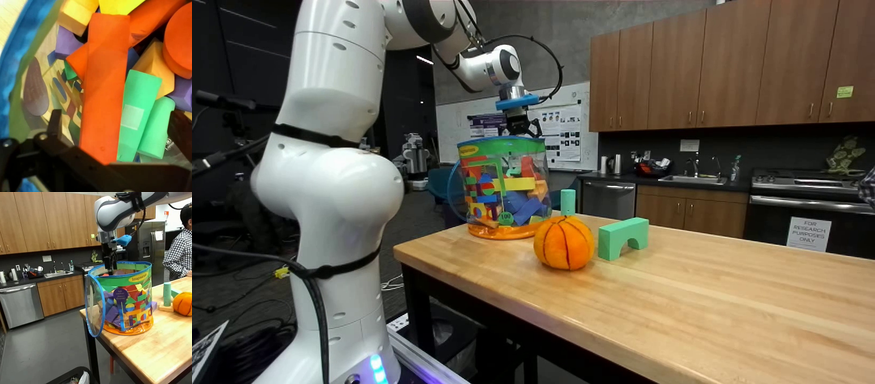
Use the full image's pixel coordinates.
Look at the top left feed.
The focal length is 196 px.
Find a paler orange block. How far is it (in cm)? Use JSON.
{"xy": [155, 68], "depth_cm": 22.2}
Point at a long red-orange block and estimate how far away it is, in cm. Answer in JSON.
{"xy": [105, 85], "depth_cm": 18.5}
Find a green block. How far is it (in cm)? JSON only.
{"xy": [139, 106], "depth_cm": 21.8}
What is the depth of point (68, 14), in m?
0.225
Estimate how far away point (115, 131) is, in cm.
18.8
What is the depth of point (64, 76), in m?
0.309
